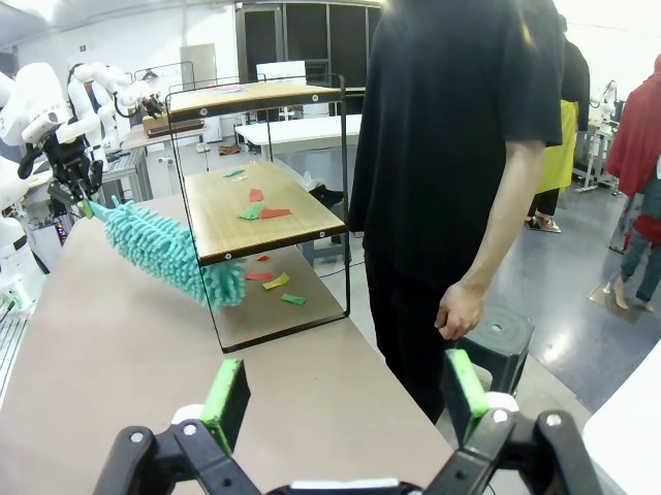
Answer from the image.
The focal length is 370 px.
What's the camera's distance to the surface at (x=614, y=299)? Depth: 181 cm.
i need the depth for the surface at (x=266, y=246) Approximately 48 cm.
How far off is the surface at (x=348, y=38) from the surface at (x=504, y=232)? 844 cm or so.
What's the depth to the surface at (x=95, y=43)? 471 cm from the camera.
